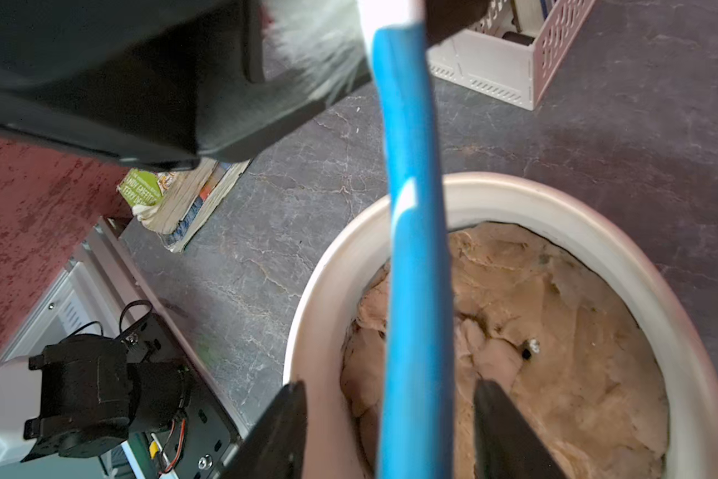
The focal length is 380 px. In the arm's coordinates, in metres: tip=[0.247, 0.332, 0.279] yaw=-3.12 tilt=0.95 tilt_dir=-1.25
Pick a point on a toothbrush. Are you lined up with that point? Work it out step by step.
Toothbrush: at (418, 218)
Going straight down, the gripper lands at: (509, 386)
Error right in the image ≈ 0.021 m (measured in the arm's xy plane; from this camera angle, the point appears left of the landing spot)
Error up in the image ≈ 0.028 m
Image right, in the arm's axes = (cos(yaw), sin(yaw)) = (cos(-3.12), sin(-3.12)) = (-1.000, -0.022)
Image up, in the arm's axes = (-sin(yaw), cos(yaw)) = (0.022, -1.000)
Move = error right * image right + error up * image up = 0.021 * (-1.000, -0.022) + 0.028 * (0.022, -1.000) = (-0.020, -0.028) m
New position = tip + move = (0.247, 0.332) + (-0.020, -0.028) = (0.227, 0.304) m
Distance to move = sqrt((-0.020)^2 + (-0.028)^2) = 0.034 m
Lined up (within 0.02 m)? 0.034 >= 0.02, so no
